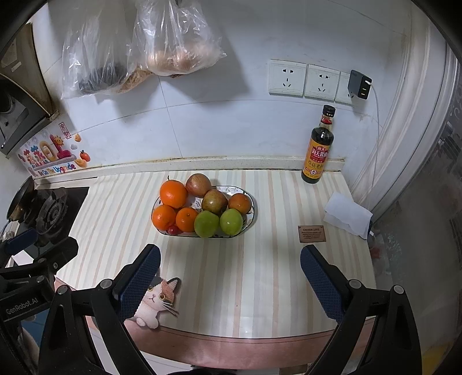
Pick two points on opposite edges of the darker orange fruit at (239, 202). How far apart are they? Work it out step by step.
Real size: about 5.7 cm
Endpoints: (230, 198), (250, 208)
Size in pixels = sqrt((250 - 230)^2 + (208 - 198)^2) = 22 px
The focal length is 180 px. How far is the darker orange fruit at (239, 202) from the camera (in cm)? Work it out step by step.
Distance = focal length * real size / size in pixels = 180 * 5.7 / 22 = 46.6 cm
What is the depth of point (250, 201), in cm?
45.8
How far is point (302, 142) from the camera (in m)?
0.499
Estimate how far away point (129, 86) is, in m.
0.324
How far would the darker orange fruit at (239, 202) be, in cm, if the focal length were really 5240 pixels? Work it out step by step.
Distance = focal length * real size / size in pixels = 5240 * 5.7 / 22 = 1357.6 cm
